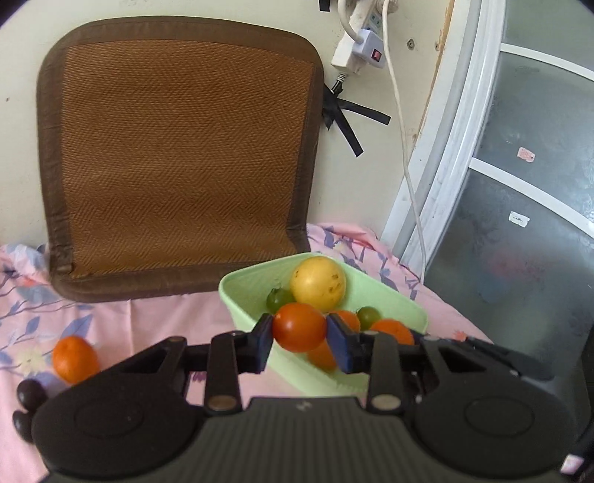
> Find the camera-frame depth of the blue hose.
I can't answer that: there isn't a blue hose in the photo.
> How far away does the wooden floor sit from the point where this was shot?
No wooden floor in view, so I can't say.
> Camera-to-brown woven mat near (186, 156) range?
0.304m.
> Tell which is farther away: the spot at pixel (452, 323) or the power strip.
The spot at pixel (452, 323), by depth.
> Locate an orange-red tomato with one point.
(299, 327)
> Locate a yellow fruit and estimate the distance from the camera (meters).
(317, 284), 0.296m
